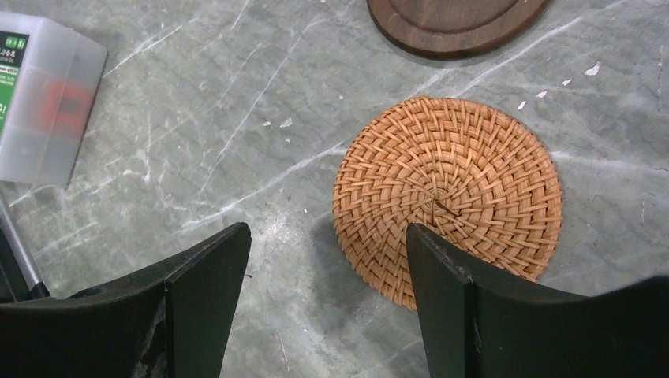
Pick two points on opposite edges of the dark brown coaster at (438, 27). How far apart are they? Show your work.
True size: about 6.6 cm
Opposite edges: (379, 28), (524, 28)
Apparent size = 524 - 379 = 145 px
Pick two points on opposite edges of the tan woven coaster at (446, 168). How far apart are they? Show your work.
True size: about 9.9 cm
Opposite edges: (334, 222), (555, 170)
Apparent size = sqrt((555 - 334)^2 + (222 - 170)^2) = 227 px
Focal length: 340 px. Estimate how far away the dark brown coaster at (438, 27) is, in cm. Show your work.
Depth = focal length * true size / apparent size = 340 * 6.6 / 145 = 15.5 cm
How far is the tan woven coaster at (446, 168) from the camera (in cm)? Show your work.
Depth = focal length * true size / apparent size = 340 * 9.9 / 227 = 14.8 cm
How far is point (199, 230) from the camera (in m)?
0.20
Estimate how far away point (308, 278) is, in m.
0.18
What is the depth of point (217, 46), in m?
0.21
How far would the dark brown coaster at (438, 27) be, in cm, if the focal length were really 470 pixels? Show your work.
Depth = focal length * true size / apparent size = 470 * 6.6 / 145 = 21.4 cm
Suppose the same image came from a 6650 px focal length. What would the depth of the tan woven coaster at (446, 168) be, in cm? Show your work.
Depth = focal length * true size / apparent size = 6650 * 9.9 / 227 = 290.0 cm
